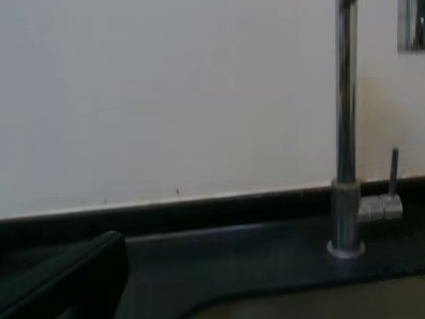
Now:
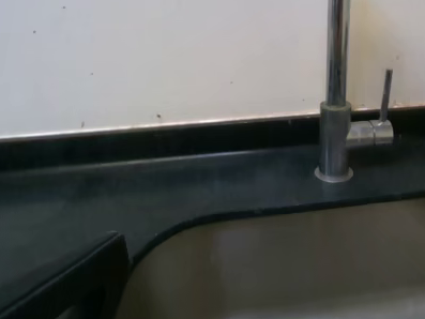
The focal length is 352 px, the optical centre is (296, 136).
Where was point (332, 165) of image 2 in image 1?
[344, 240]
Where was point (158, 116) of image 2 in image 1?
[177, 191]
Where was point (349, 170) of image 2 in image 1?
[361, 245]
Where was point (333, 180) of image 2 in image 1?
[345, 255]
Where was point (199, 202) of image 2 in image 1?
[216, 281]
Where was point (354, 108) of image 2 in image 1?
[365, 180]
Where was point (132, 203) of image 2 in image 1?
[151, 283]
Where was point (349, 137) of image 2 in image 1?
[360, 213]
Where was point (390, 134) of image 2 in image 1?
[399, 208]
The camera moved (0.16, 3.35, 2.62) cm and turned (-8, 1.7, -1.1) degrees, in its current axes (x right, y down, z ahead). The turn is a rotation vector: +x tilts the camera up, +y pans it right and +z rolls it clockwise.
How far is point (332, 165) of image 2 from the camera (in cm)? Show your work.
In image 1: (344, 240)
Lens distortion: small
Corrected for the turn = (344, 240) rotated by (8, -1.7, 1.1) degrees = (331, 189)
Disparity in y = 189 - 165 = 24 px
Pixels from centre = 189 - 136 = 53 px
Depth = (focal length * move down - pixels from centre * move ahead) / disparity = (352 * 3.35 - 53 * 2.62) / 24 = (1179.2 - 138.86) / 24 = 1040.34 / 24 = 43.3 cm
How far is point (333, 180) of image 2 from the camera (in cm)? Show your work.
In image 1: (345, 255)
Lens distortion: small
Corrected for the turn = (345, 255) rotated by (8, -1.7, 1.1) degrees = (331, 203)
Disparity in y = 203 - 180 = 23 px
Pixels from centre = 203 - 136 = 67 px
Depth = (focal length * move down - pixels from centre * move ahead) / disparity = (352 * 3.35 - 67 * 2.62) / 23 = (1179.2 - 175.54) / 23 = 1003.66 / 23 = 43.6 cm
